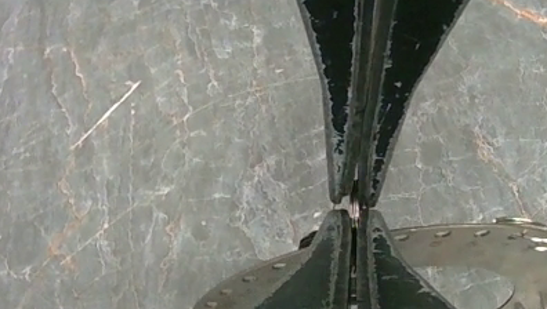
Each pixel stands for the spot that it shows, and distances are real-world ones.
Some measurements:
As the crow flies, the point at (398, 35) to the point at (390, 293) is 0.045 m.
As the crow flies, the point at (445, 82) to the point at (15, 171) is 0.312 m.
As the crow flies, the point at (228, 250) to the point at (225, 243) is 0.006 m.
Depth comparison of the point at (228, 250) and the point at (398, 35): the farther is the point at (228, 250).
